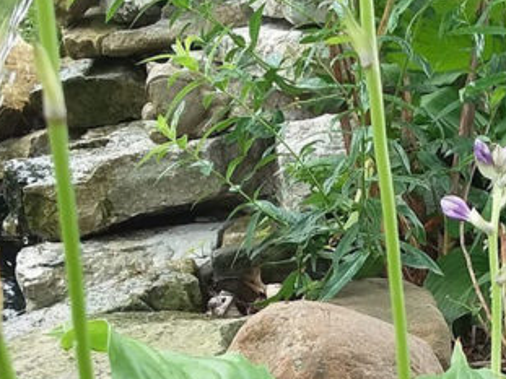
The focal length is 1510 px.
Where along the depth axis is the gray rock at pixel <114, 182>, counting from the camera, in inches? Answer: 81.5 inches
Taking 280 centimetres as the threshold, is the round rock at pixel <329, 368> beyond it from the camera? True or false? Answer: false
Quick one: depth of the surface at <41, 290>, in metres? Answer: 1.906 metres
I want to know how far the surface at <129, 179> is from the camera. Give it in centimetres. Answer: 206.7 centimetres
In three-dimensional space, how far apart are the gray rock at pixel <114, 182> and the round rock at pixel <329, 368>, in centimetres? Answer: 94.9 centimetres
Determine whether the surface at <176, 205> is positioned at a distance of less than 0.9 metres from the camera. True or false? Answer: false
